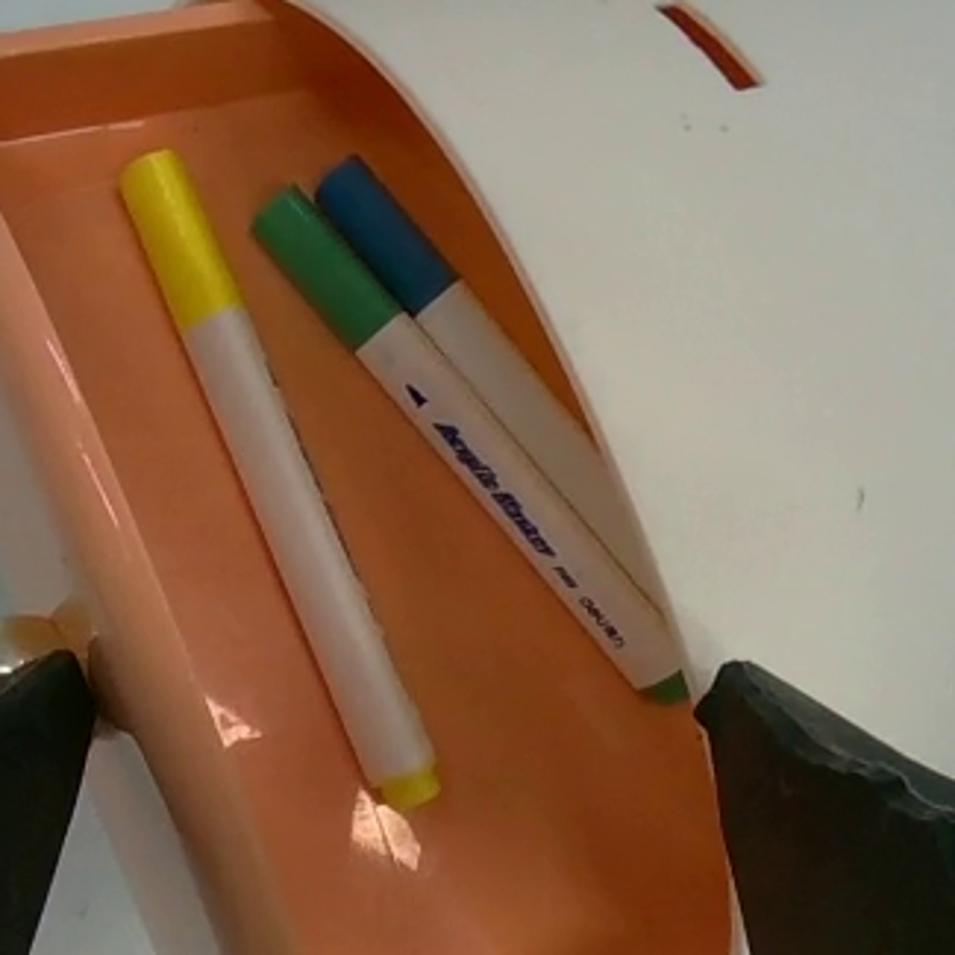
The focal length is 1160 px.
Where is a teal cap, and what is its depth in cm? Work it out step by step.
Pixel: (304, 245)
Opposite edges: (268, 202), (376, 331)
Size in pixels = sqrt((376 - 268)^2 + (331 - 202)^2) = 168 px
Actual size: about 2.9 cm
Depth = focal length * actual size / size in pixels = 1160 * 2.9 / 168 = 20.0 cm
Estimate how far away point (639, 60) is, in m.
0.175
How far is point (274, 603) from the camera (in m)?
0.197
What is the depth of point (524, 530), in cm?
20.7
